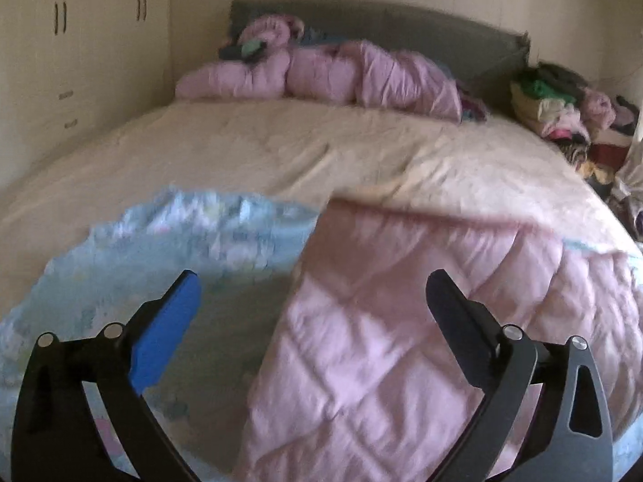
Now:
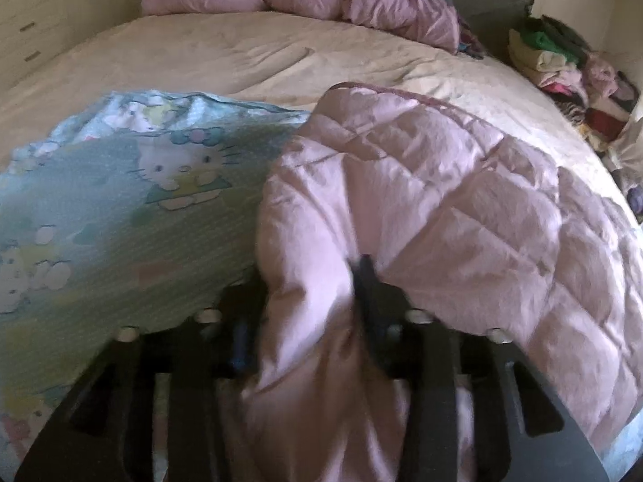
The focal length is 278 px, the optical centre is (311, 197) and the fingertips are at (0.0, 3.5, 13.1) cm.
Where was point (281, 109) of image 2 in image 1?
[308, 211]
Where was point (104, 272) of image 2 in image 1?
[195, 325]
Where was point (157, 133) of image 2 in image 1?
[218, 228]
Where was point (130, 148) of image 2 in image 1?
[201, 241]
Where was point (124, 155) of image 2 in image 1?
[196, 245]
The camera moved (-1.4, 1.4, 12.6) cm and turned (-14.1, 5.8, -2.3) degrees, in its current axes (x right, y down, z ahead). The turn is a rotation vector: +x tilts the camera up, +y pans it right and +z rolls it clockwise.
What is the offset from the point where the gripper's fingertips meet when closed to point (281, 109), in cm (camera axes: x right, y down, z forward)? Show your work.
Match in image 1: (308, 211)
Lens distortion: too large to triangulate
Depth by eye: about 32.7 cm
Right of the camera: about -3.7 cm
Down from the camera: about -10.8 cm
From the fingertips = (right, down, depth) - fingertips = (-3.7, -10.8, 32.7) - (0.0, 3.5, 13.1) = (-3.7, -14.3, 19.6) cm
Between the fingers? no
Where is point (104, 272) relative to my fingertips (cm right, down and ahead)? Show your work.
Match in image 1: (195, 325)
Lens distortion: too large to triangulate
Depth by eye: about 15.7 cm
Right of the camera: about -15.3 cm
Down from the camera: about 5.5 cm
From the fingertips = (right, down, depth) - fingertips = (-15.3, 5.5, 15.7) - (0.0, 3.5, 13.1) = (-15.3, 2.0, 2.6) cm
Between the fingers? no
